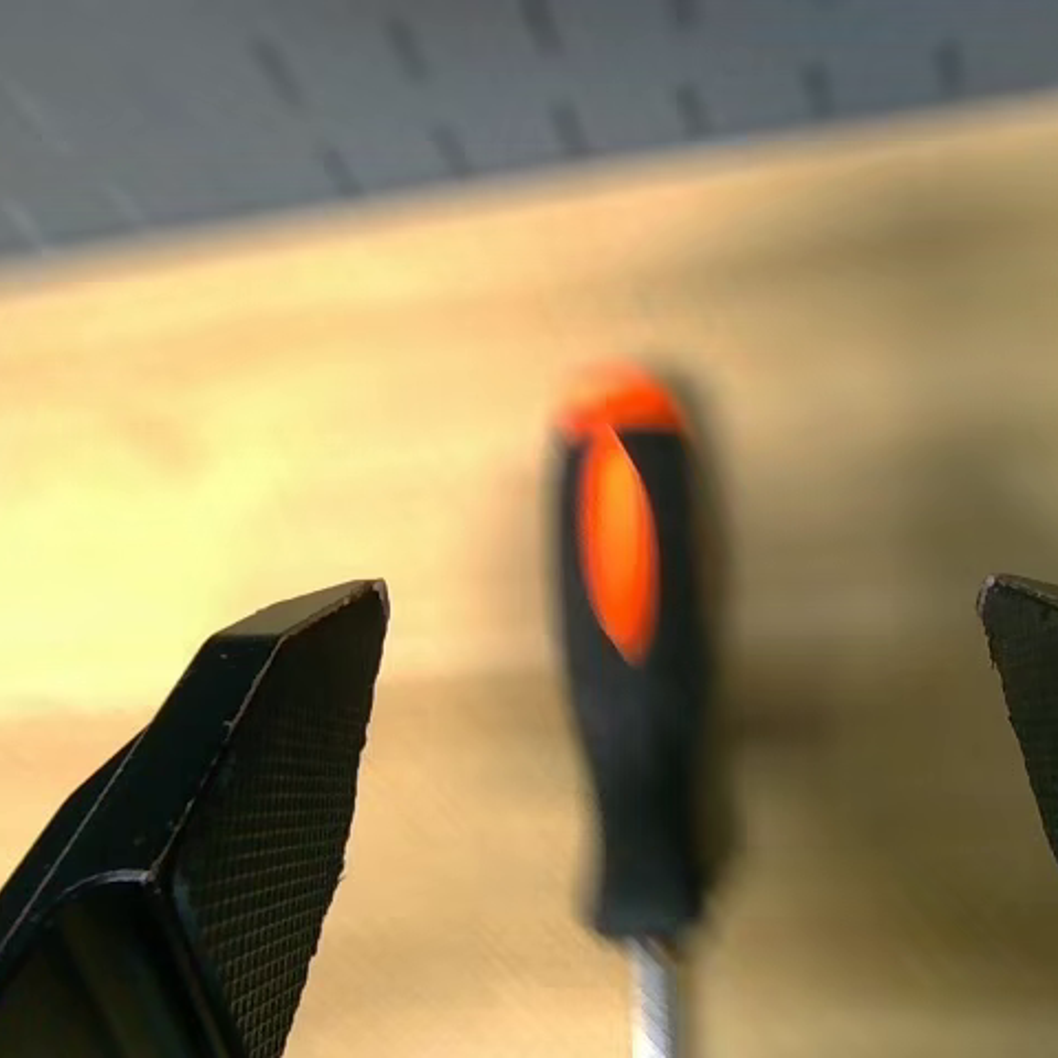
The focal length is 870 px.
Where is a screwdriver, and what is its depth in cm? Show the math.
Position in the image: (629, 508)
Endpoints: (573, 716), (707, 708)
Size in pixels = √((707 − 573)² + (716 − 708)²) = 134 px
True size ≈ 2.1 cm
Depth = focal length × true size ÷ size in pixels = 870 × 2.1 ÷ 134 = 13.6 cm
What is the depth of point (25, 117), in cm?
17.0
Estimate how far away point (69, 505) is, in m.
0.186
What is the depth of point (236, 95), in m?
0.166
